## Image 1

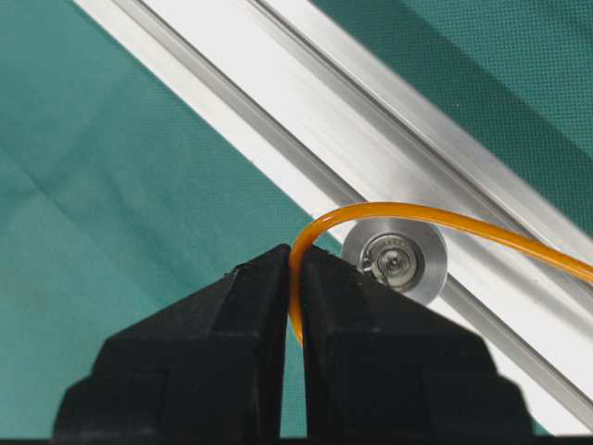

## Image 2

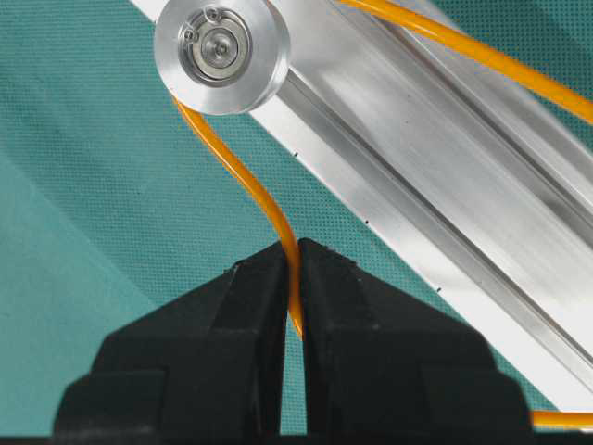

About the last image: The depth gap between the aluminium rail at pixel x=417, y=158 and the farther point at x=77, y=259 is 66 mm.
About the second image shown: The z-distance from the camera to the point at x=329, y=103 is 180 mm.
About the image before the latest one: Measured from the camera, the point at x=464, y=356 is 77 mm away.
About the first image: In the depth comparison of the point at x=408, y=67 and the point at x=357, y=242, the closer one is the point at x=357, y=242.
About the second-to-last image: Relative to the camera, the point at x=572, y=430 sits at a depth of 207 mm.
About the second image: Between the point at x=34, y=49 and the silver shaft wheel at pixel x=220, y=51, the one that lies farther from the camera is the point at x=34, y=49.
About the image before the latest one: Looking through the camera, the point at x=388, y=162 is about 207 mm away.
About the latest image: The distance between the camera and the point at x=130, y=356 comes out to 76 mm.
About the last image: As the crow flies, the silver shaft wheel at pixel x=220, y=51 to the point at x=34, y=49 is 111 mm.
